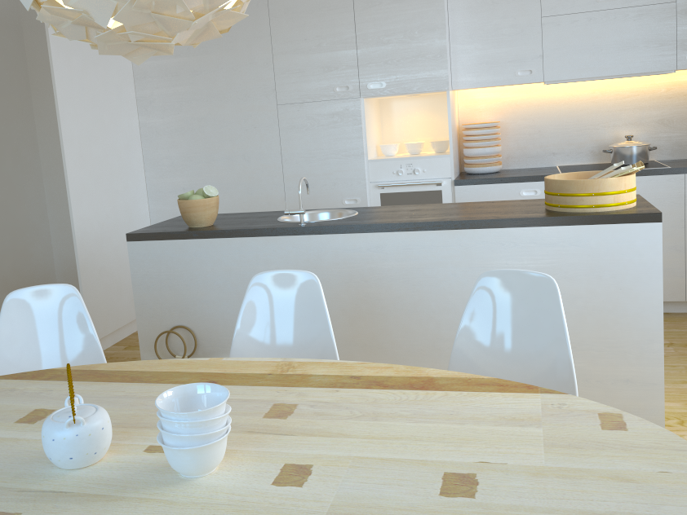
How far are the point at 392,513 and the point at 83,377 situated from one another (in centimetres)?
119

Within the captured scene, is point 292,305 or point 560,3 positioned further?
point 560,3

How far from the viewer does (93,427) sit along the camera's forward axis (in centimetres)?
154

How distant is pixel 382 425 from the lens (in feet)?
5.45

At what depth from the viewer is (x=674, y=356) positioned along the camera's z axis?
401cm

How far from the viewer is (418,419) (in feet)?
5.52

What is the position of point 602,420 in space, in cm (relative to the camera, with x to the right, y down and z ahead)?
(56, 35, 161)

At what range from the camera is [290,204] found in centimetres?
516

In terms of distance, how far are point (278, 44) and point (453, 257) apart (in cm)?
251

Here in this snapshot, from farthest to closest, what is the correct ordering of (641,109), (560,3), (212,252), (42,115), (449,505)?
(42,115) → (641,109) → (560,3) → (212,252) → (449,505)

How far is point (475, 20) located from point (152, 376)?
3624 mm

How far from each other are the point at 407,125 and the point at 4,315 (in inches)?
139

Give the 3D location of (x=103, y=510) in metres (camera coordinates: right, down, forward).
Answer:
(-0.46, 0.48, 1.37)

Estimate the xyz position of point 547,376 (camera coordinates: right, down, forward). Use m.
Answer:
(0.62, 0.36, 2.25)

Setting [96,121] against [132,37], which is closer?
[132,37]

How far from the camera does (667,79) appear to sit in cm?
496

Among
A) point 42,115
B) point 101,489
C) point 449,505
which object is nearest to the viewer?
point 449,505

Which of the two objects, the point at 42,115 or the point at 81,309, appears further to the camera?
the point at 42,115

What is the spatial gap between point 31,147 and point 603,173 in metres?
4.97

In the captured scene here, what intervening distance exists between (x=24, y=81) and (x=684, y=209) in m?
5.25

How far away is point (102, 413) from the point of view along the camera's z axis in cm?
158

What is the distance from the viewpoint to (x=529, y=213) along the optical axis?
3131mm

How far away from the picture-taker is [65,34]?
1449 millimetres
